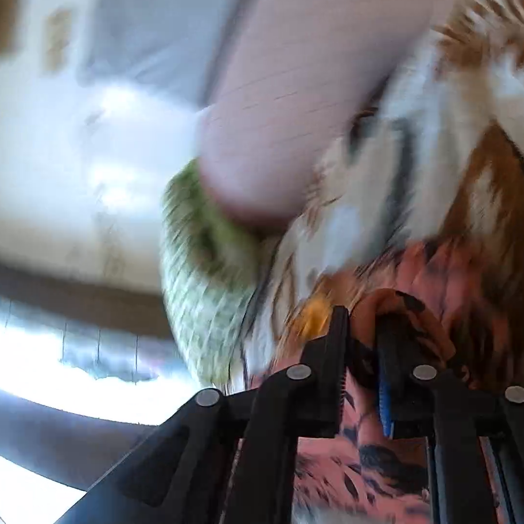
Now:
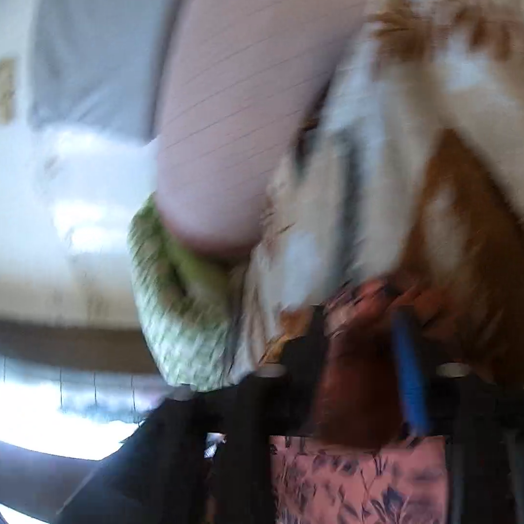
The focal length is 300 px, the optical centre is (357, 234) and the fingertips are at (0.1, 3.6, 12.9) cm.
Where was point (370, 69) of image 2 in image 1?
[431, 71]
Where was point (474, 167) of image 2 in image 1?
[514, 155]
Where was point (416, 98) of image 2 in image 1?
[469, 99]
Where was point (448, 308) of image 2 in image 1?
[477, 261]
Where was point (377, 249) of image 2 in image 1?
[423, 217]
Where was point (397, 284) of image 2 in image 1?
[437, 244]
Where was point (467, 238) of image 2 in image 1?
[499, 210]
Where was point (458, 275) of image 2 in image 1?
[490, 238]
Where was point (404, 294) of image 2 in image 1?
[441, 250]
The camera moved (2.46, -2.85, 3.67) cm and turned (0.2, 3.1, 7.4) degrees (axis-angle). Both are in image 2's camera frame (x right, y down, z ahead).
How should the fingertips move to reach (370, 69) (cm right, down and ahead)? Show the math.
Same point in image 1: (431, 71)
Lens distortion: too large to triangulate
Depth by eye ≈ 21.9 cm
Right of the camera ≈ 1.1 cm
Down from the camera ≈ -13.6 cm
From the fingertips = (right, down, depth) - fingertips = (1.1, -13.6, 21.9) - (0.1, 3.6, 12.9) = (1.0, -17.2, 9.0) cm
Between the fingers? no
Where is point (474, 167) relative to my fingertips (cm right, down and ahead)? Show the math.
Same point in image 1: (514, 155)
Lens distortion: too large to triangulate
Depth by eye ≈ 14.3 cm
Right of the camera ≈ 6.0 cm
Down from the camera ≈ -3.5 cm
From the fingertips = (right, down, depth) - fingertips = (6.0, -3.5, 14.3) - (0.1, 3.6, 12.9) = (5.9, -7.1, 1.4) cm
Between the fingers? no
